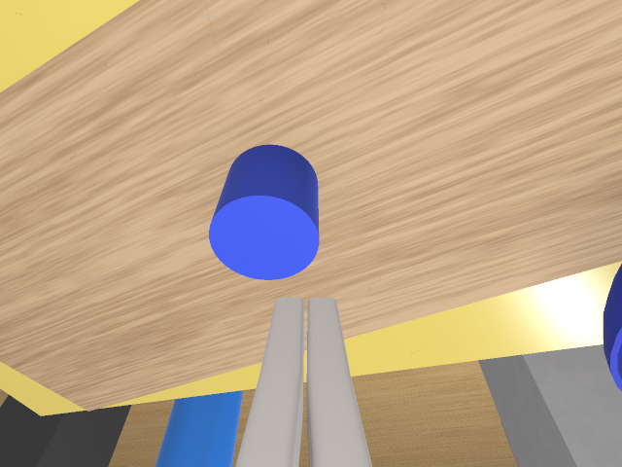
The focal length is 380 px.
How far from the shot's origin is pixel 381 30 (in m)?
0.134

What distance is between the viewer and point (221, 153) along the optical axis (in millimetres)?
164

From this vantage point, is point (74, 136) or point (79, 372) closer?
point (74, 136)

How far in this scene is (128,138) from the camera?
0.526 feet

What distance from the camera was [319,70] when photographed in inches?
5.61

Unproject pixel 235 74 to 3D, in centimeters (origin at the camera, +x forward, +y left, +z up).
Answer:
(14.4, 2.9, 6.1)

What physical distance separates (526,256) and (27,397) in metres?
0.373

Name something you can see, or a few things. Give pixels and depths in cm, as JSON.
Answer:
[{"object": "cylinder", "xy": [267, 214], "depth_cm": 13.6}]

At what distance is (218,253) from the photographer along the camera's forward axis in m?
0.148

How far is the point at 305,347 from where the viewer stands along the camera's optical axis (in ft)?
0.835

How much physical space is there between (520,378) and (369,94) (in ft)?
3.533

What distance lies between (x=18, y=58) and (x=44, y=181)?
0.055 meters

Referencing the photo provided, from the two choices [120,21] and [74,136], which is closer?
[120,21]

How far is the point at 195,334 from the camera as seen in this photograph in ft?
0.806

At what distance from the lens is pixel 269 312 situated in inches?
9.13

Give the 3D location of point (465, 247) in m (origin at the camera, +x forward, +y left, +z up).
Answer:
(0.198, -0.081, -0.007)

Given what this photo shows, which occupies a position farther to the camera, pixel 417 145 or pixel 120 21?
pixel 417 145

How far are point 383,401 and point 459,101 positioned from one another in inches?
79.31
